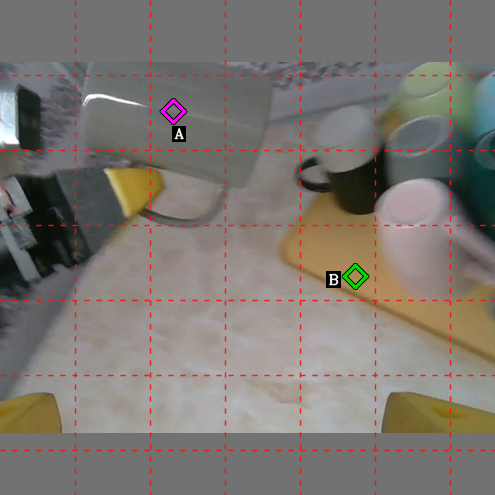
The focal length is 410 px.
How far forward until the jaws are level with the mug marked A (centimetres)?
19.8 centimetres
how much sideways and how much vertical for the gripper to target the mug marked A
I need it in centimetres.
Left 2.8 centimetres, then up 4.3 centimetres
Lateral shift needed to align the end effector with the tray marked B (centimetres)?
Right 15.1 centimetres
